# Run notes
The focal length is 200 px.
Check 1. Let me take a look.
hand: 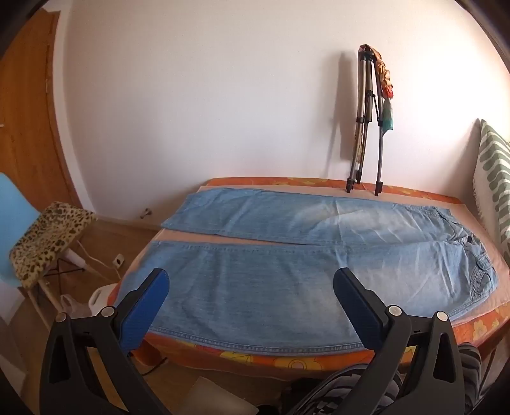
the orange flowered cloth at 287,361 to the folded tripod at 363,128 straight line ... 0.626 m
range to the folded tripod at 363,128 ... 0.501 m
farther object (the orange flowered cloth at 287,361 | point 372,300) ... the orange flowered cloth at 287,361
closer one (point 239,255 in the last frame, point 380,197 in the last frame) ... point 239,255 in the last frame
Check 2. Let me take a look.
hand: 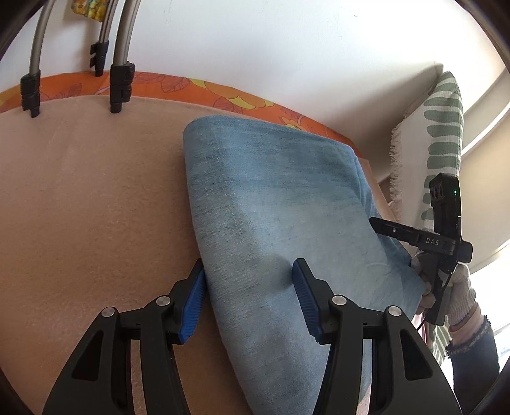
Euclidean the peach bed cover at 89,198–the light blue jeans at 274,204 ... 0.126 m
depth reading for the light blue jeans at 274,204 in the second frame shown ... 0.131 m
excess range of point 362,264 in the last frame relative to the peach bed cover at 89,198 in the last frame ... 0.063 m
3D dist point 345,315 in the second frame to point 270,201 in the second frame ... 0.086 m
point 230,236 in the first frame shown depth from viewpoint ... 0.440 m
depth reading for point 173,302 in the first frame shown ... 0.294 m
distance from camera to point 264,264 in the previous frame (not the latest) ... 0.358 m
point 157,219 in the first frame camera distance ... 1.020 m
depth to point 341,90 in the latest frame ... 0.298 m
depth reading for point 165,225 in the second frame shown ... 0.118 m
